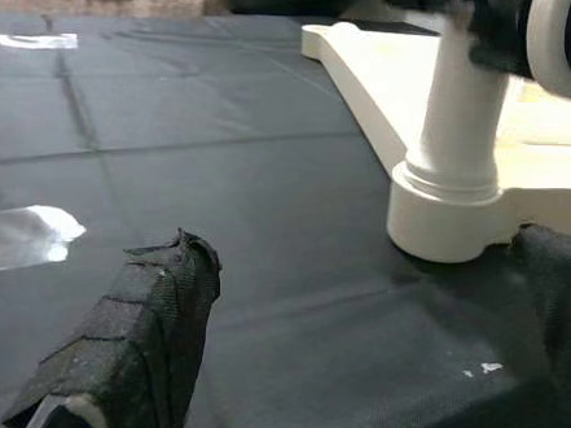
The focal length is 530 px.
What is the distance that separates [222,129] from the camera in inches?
16.69

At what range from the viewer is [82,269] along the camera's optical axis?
24.8 centimetres

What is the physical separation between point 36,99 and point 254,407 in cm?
37.2

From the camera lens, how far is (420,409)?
0.19 meters

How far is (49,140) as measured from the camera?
0.38m

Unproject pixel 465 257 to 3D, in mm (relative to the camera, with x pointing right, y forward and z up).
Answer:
(93, 264, -22)

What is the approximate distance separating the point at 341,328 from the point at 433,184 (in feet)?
0.28

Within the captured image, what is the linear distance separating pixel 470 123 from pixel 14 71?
1.479 ft

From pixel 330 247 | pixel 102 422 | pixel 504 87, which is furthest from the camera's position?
pixel 330 247

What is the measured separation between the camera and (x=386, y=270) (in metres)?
0.26

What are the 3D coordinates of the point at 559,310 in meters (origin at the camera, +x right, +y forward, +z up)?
(0.045, 0.083, -0.016)

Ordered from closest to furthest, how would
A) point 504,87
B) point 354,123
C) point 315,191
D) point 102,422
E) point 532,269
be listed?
point 102,422
point 532,269
point 504,87
point 315,191
point 354,123

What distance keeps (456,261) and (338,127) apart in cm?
21.3

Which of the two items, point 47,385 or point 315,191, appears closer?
point 47,385

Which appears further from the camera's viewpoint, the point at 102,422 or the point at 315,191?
the point at 315,191

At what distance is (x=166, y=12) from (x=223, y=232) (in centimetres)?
107.2

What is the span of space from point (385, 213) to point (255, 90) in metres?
0.26

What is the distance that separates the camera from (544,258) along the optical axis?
0.296ft

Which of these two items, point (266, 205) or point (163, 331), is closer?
point (163, 331)

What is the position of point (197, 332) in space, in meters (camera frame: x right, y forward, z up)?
(-0.015, 0.092, -0.020)

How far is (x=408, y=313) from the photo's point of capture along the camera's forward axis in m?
0.23

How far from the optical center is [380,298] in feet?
0.79

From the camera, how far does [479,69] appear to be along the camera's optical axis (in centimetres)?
21.8
